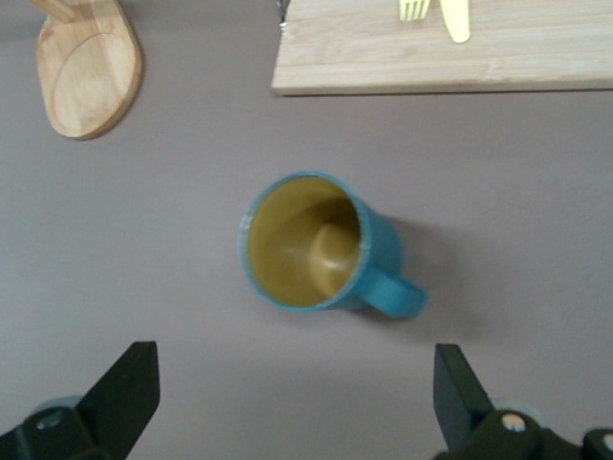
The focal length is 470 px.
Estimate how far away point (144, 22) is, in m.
0.529
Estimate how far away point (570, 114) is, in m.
0.324
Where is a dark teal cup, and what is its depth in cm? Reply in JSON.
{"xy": [310, 242], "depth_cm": 36.6}
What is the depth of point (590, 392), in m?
0.280
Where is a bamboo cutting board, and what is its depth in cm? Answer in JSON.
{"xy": [612, 41], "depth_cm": 31.0}
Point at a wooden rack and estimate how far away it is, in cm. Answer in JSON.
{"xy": [88, 74], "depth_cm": 53.0}
